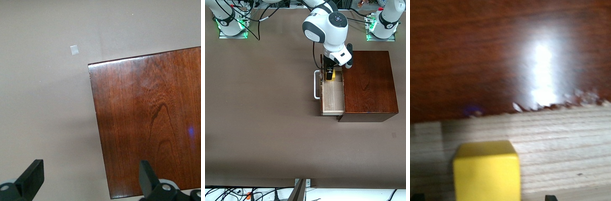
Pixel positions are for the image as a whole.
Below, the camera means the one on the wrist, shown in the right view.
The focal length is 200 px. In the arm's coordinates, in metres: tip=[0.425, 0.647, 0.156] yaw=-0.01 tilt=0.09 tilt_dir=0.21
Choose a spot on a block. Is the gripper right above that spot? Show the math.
Block: pixel (487, 179)
Going straight down, the gripper lands at: (487, 200)
Offset right in the picture ≈ 0.001 m
Offset up in the picture ≈ 0.017 m
Picture right, in the arm's axes = (cos(yaw), sin(yaw)) = (cos(-0.01), sin(-0.01)) = (1.000, -0.010)
Picture up, in the arm's axes = (-sin(yaw), cos(yaw)) = (0.010, 1.000)
Move = offset right * picture right + offset up * picture up = 0.001 * (1.000, -0.010) + 0.017 * (0.010, 1.000) = (0.001, 0.017) m
New position = tip + move = (0.425, 0.647) + (0.001, 0.017) = (0.426, 0.664) m
Distance to move = sqrt(0.001^2 + 0.017^2) = 0.017 m
Lined up (within 0.02 m)? 0.017 < 0.02, so yes
